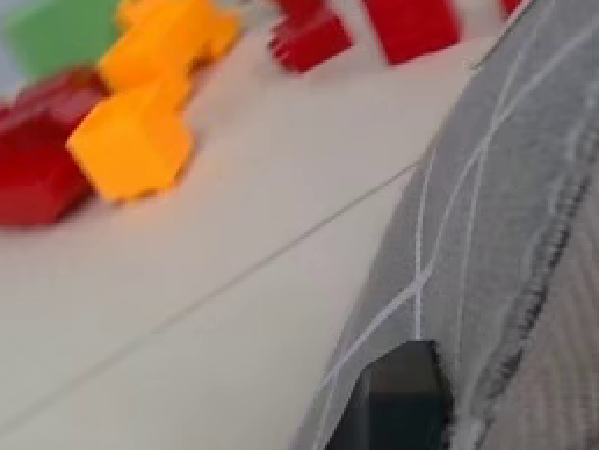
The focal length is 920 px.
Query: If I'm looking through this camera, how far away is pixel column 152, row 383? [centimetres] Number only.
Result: 25.3
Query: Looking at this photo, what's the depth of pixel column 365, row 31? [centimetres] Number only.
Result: 40.9
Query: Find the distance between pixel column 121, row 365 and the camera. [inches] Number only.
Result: 10.6
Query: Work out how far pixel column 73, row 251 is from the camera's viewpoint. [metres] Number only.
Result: 0.354
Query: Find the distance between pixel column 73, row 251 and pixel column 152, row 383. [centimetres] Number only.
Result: 11.6
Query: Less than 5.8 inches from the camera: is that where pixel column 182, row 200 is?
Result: no
